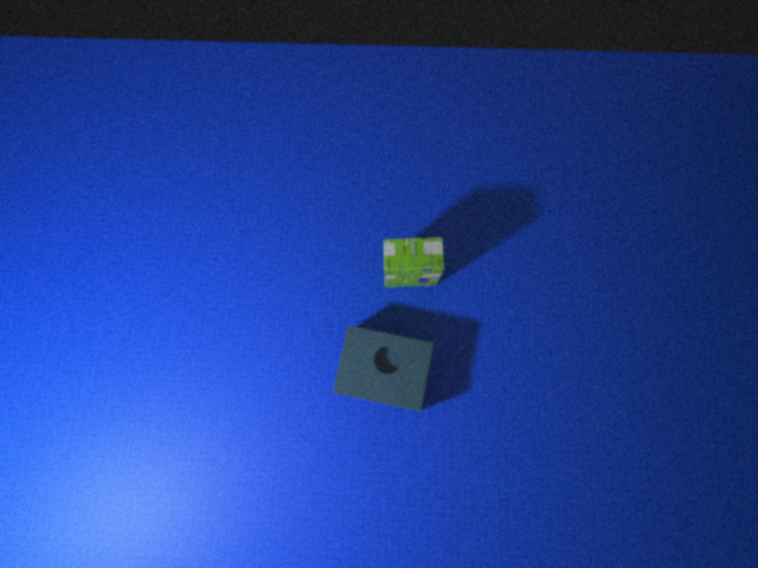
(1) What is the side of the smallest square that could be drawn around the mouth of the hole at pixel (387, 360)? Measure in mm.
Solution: 32
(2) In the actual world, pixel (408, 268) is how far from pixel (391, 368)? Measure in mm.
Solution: 120
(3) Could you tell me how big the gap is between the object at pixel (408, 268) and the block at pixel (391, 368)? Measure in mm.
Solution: 63
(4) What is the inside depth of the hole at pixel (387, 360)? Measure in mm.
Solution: 12
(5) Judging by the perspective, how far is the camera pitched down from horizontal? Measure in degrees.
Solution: 76
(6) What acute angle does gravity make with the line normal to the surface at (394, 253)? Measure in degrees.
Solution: 0
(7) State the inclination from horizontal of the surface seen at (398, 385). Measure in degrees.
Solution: 0
